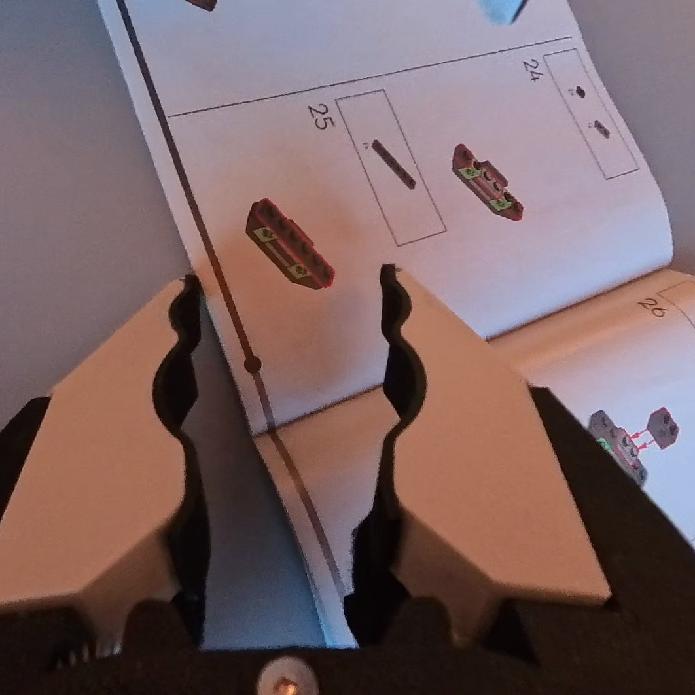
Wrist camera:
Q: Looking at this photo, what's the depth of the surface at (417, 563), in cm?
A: 7.2 cm.
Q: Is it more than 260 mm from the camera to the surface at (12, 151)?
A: Nope.
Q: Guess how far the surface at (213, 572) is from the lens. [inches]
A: 5.8 in.
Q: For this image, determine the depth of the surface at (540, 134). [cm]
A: 20.2 cm.
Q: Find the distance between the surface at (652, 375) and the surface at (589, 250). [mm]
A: 49 mm.
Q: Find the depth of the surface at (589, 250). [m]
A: 0.204 m.
